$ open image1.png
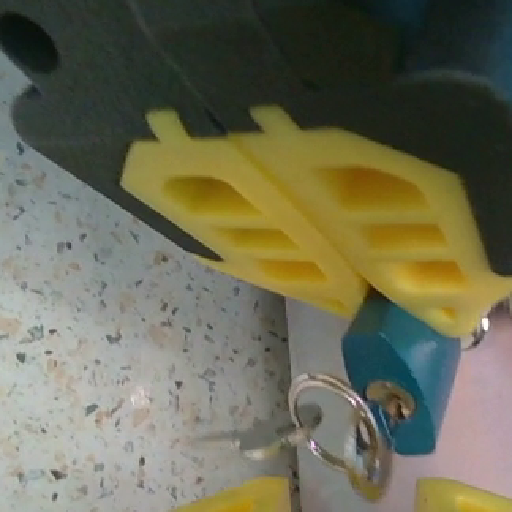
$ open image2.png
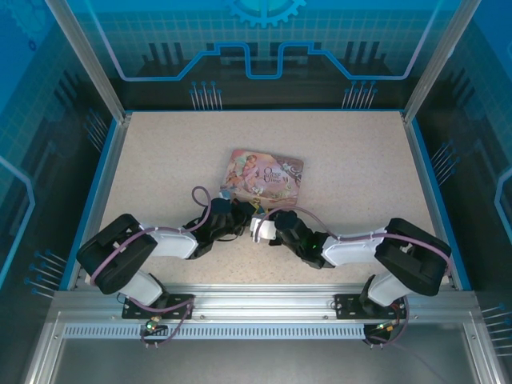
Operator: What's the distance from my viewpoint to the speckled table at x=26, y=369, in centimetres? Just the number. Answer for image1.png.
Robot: 13.2
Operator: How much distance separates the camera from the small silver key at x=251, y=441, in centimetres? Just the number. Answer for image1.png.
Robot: 16.2
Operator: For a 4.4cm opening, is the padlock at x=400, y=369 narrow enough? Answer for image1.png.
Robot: Yes
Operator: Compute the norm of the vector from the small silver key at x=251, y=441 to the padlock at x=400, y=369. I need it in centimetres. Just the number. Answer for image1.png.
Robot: 8.4
